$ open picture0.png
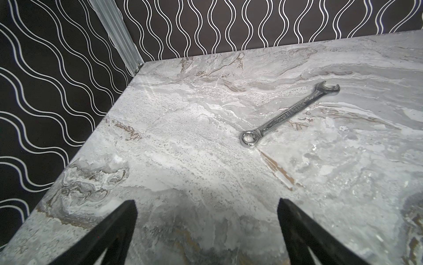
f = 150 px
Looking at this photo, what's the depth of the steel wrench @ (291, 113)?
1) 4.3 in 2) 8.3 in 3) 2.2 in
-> 2) 8.3 in
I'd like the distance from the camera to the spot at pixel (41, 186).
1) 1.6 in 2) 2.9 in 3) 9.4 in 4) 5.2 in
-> 3) 9.4 in
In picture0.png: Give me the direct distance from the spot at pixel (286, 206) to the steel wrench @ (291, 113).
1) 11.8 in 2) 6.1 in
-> 2) 6.1 in
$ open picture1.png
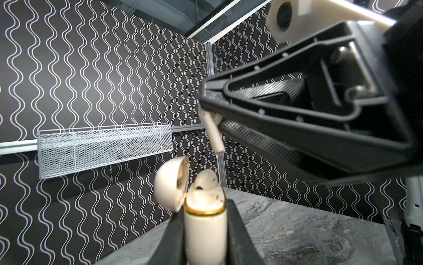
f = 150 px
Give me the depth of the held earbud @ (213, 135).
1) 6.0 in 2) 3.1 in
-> 2) 3.1 in
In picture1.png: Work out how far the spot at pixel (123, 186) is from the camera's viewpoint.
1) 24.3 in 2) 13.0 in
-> 1) 24.3 in
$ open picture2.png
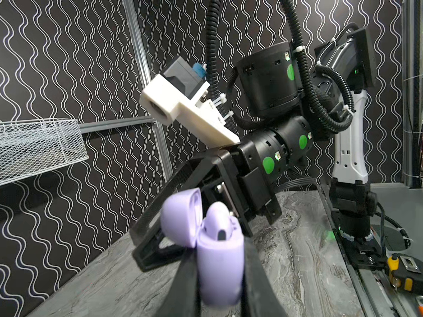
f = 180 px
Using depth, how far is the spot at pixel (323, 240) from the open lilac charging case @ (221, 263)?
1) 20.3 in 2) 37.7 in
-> 1) 20.3 in
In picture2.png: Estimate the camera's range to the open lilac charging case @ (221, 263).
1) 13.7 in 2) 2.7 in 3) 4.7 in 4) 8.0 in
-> 2) 2.7 in
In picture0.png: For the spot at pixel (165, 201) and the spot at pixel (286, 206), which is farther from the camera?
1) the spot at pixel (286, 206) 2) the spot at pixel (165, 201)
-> 2) the spot at pixel (165, 201)
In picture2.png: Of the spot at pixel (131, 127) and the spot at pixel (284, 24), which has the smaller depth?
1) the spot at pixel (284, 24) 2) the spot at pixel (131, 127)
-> 1) the spot at pixel (284, 24)
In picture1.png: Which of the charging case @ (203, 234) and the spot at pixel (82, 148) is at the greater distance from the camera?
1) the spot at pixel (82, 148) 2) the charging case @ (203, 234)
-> 1) the spot at pixel (82, 148)
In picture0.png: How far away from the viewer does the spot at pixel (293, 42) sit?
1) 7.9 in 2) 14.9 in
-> 2) 14.9 in
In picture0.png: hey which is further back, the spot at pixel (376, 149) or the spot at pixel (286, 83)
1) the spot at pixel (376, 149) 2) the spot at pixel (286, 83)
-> 2) the spot at pixel (286, 83)
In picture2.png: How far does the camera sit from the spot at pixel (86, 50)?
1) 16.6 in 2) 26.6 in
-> 2) 26.6 in
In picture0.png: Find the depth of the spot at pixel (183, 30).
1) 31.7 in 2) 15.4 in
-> 2) 15.4 in
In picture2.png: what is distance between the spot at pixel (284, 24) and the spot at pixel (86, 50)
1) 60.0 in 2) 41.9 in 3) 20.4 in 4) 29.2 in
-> 4) 29.2 in
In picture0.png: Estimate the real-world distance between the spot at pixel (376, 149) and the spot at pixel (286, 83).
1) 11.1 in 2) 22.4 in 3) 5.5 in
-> 3) 5.5 in
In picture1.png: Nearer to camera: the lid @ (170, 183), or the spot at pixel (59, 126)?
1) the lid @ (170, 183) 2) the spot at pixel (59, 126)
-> 1) the lid @ (170, 183)
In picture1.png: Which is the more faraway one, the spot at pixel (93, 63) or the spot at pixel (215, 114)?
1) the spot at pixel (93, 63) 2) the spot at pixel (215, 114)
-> 1) the spot at pixel (93, 63)
